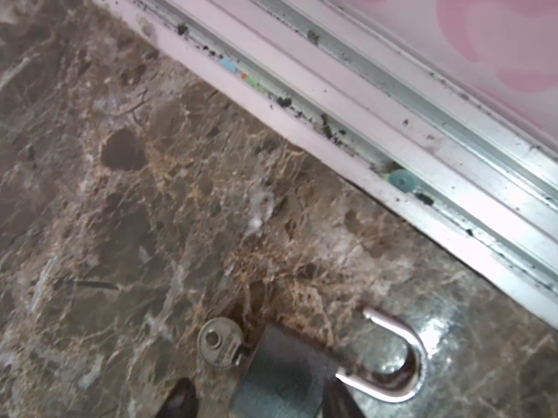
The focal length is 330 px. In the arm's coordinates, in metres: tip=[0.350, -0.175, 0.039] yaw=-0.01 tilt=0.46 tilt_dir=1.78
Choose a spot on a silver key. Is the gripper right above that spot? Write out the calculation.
Silver key: at (220, 346)
Spot straight below the gripper: (259, 367)
Error right in the image ≈ -0.016 m
Error up in the image ≈ 0.003 m
Image right, in the arm's axes = (cos(yaw), sin(yaw)) = (cos(-0.01), sin(-0.01)) = (1.000, -0.010)
Image up, in the arm's axes = (-sin(yaw), cos(yaw)) = (0.010, 1.000)
Move = error right * image right + error up * image up = -0.016 * (1.000, -0.010) + 0.003 * (0.010, 1.000) = (-0.016, 0.003) m
Goal = tip + move = (0.350, -0.175) + (-0.016, 0.003) = (0.334, -0.172) m
Distance to move = sqrt((-0.016)^2 + 0.003^2) = 0.016 m
Lined up (within 0.02 m)? 0.016 < 0.02, so yes
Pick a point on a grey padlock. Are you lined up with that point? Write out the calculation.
Grey padlock: at (280, 385)
Spot straight below the gripper: (259, 367)
Error right in the image ≈ 0.007 m
Error up in the image ≈ -0.006 m
Image right, in the arm's axes = (cos(yaw), sin(yaw)) = (cos(-0.01), sin(-0.01)) = (1.000, -0.010)
Image up, in the arm's axes = (-sin(yaw), cos(yaw)) = (0.010, 1.000)
Move = error right * image right + error up * image up = 0.007 * (1.000, -0.010) + (-0.006) * (0.010, 1.000) = (0.007, -0.006) m
Goal = tip + move = (0.350, -0.175) + (0.007, -0.006) = (0.357, -0.181) m
Distance to move = sqrt(0.007^2 + (-0.006)^2) = 0.009 m
Lined up (within 0.02 m)? 0.009 < 0.02, so yes
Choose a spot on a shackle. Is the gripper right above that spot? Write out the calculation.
Shackle: at (397, 361)
Spot straight below the gripper: (259, 367)
Error right in the image ≈ 0.050 m
Error up in the image ≈ -0.001 m
Image right, in the arm's axes = (cos(yaw), sin(yaw)) = (cos(-0.01), sin(-0.01)) = (1.000, -0.010)
Image up, in the arm's axes = (-sin(yaw), cos(yaw)) = (0.010, 1.000)
Move = error right * image right + error up * image up = 0.050 * (1.000, -0.010) + (-0.001) * (0.010, 1.000) = (0.050, -0.002) m
Goal = tip + move = (0.350, -0.175) + (0.050, -0.002) = (0.400, -0.177) m
Distance to move = sqrt(0.050^2 + (-0.002)^2) = 0.050 m
Lined up (within 0.02 m)? 0.050 >= 0.02, so no
